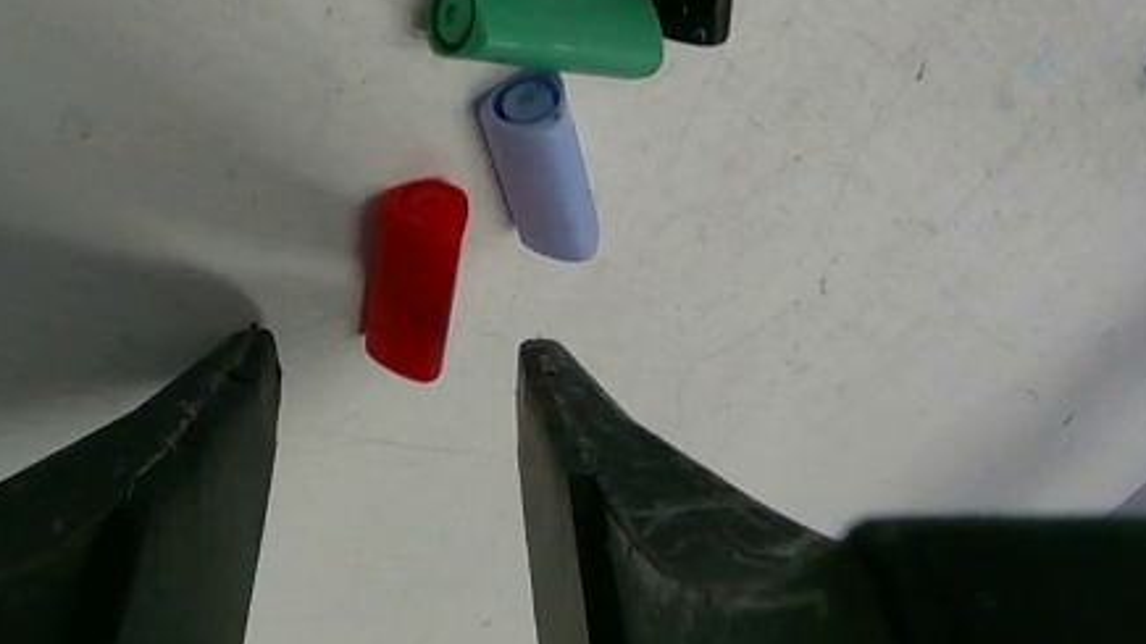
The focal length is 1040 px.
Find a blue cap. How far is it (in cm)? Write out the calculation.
Pixel: (529, 127)
Edges: (500, 180), (582, 158)
Apparent size = sqrt((582 - 500)**2 + (180 - 158)**2) = 85 px
Physical size ~ 1.2 cm
Depth = focal length * physical size / apparent size = 1040 * 1.2 / 85 = 14.7 cm
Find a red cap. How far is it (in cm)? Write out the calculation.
Pixel: (424, 216)
Edges: (369, 270), (452, 284)
Apparent size = sqrt((452 - 369)**2 + (284 - 270)**2) = 84 px
Physical size ~ 1.2 cm
Depth = focal length * physical size / apparent size = 1040 * 1.2 / 84 = 14.9 cm
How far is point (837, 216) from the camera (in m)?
0.213
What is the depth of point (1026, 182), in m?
0.249
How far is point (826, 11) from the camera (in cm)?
16.6
